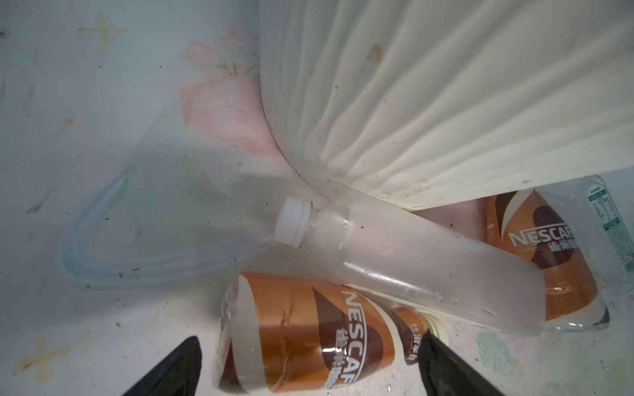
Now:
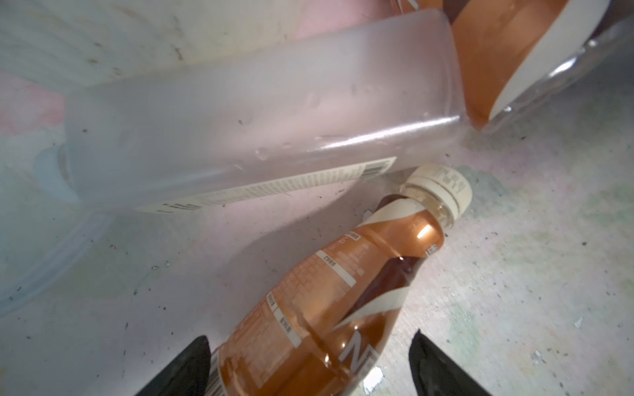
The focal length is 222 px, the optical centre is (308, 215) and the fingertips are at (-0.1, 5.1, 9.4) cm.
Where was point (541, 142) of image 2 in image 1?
[530, 338]
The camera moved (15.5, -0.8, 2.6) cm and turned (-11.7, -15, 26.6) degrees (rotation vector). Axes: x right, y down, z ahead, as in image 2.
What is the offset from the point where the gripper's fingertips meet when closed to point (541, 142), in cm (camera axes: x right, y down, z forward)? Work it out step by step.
Match in image 1: (530, 338)
Lens distortion: small
Corrected for the turn = (530, 338) rotated by (11.7, 15, -26.6) degrees = (712, 160)
Shift in x = 712 - 541 = 171 px
Pixels from centre = 712 - 308 = 404 px
Depth = (focal length * move right - pixels from centre * move ahead) / shift = (222 * 15.5 - 404 * 2.6) / 171 = (3441 - 1050.4) / 171 = 2390.6 / 171 = 14.0 cm
Right of the camera ~ 14.7 cm
Down from the camera ~ -4.4 cm
From the fingertips = (right, down, depth) - fingertips = (14.7, -4.4, 14.0) - (-0.1, 5.1, 9.4) = (14.8, -9.5, 4.6) cm
If I closed now, would that point be between the fingertips? no
